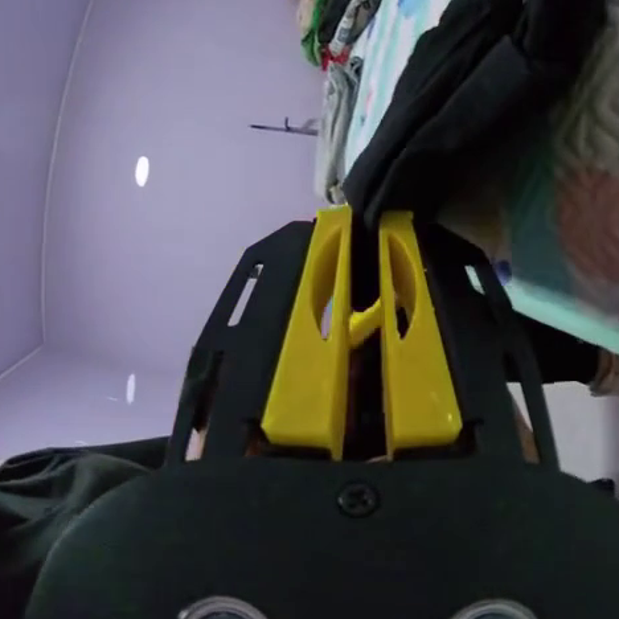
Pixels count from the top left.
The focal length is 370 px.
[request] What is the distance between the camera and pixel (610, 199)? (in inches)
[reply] 5.4 in.
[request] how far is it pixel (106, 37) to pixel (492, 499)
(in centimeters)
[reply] 396.7 cm.
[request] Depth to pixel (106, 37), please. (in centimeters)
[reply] 256.4 cm.
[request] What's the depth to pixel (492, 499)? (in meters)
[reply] 0.049 m.
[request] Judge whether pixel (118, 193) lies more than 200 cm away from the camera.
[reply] Yep.
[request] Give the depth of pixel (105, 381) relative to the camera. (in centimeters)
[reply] 346.2 cm.
